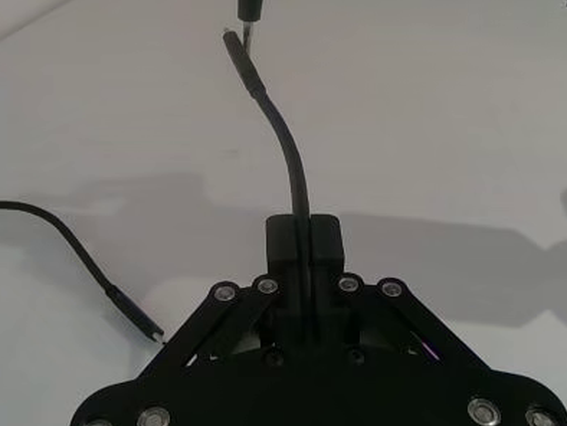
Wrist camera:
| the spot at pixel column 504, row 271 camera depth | 302 mm |
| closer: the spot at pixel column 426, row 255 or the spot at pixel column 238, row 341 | The spot at pixel column 238, row 341 |
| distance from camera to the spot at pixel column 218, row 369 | 115 mm |
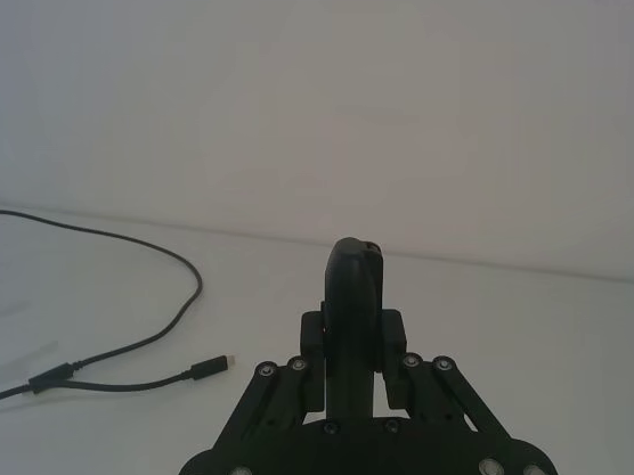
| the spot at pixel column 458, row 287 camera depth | 436 mm |
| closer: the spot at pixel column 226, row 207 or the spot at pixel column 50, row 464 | The spot at pixel column 50, row 464 |
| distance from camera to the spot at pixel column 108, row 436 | 297 mm |
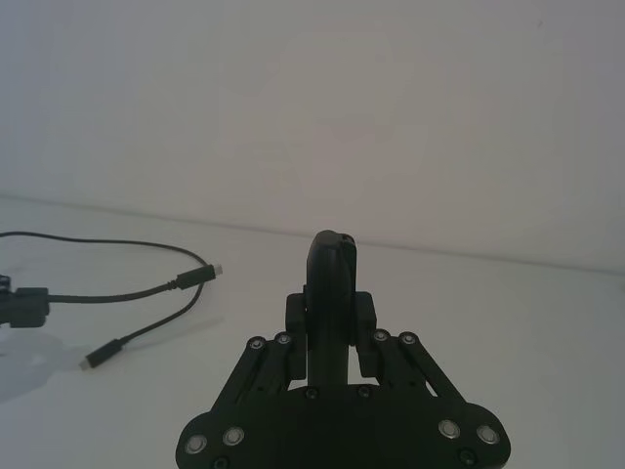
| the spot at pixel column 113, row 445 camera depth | 259 mm |
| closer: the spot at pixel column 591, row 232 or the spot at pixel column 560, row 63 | The spot at pixel column 560, row 63 |
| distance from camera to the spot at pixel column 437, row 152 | 487 mm |
